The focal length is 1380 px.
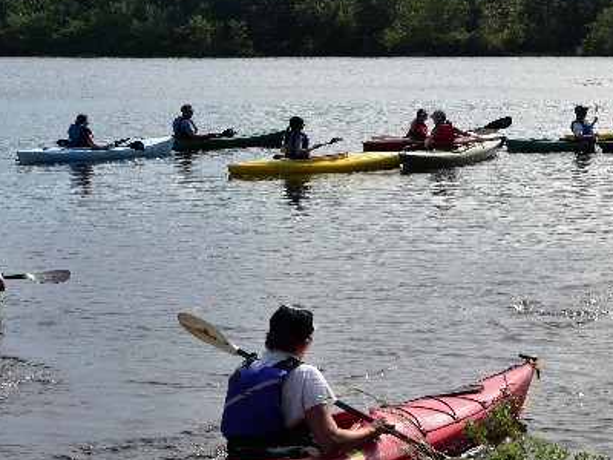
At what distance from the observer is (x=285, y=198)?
25706 mm

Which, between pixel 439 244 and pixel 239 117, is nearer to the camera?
pixel 439 244

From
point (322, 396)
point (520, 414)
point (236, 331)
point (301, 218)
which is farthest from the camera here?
point (301, 218)

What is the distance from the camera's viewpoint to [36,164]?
32610 mm

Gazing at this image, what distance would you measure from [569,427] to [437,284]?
6.30 metres

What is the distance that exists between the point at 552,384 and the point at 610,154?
70.8 ft

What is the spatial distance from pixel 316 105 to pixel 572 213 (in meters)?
34.9

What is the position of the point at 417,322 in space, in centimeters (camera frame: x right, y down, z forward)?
(118, 98, 1466)

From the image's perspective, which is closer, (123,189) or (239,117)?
(123,189)

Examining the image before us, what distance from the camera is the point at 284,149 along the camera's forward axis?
28453 millimetres

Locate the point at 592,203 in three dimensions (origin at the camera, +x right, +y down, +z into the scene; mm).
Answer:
(5046, -469, 24138)

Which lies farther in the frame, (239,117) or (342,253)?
(239,117)

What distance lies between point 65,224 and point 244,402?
14972mm

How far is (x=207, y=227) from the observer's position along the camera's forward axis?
22275 mm

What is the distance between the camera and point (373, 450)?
28.8 feet

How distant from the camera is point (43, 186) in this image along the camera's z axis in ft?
93.3

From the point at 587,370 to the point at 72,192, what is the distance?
54.7ft

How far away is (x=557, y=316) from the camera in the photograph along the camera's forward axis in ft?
48.3

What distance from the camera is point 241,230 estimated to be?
21.9m

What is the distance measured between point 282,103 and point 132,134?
15.7 m

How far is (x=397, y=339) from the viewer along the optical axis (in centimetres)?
1391

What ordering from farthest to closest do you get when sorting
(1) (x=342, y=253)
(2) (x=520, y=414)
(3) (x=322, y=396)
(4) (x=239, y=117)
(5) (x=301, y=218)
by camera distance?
(4) (x=239, y=117) > (5) (x=301, y=218) > (1) (x=342, y=253) > (2) (x=520, y=414) > (3) (x=322, y=396)

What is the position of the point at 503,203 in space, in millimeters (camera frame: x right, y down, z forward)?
(3495, -473, 24354)
